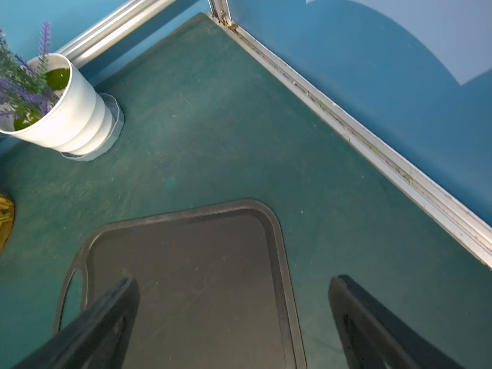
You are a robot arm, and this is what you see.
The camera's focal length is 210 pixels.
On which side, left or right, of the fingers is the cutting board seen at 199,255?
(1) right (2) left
2
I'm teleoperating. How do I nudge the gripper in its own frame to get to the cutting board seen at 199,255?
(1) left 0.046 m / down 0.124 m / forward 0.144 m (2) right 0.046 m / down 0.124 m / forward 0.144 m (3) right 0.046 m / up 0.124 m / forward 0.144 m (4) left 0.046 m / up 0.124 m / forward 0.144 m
1
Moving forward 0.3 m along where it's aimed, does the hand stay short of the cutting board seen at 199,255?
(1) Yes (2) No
2
